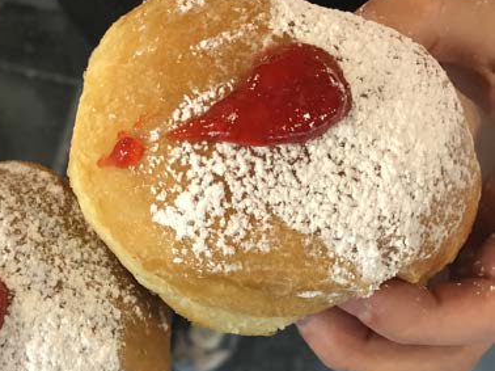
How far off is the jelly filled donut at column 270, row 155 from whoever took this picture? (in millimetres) 281
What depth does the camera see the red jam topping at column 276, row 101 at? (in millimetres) 280
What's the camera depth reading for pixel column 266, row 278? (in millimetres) 284
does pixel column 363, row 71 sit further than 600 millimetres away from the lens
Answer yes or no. no
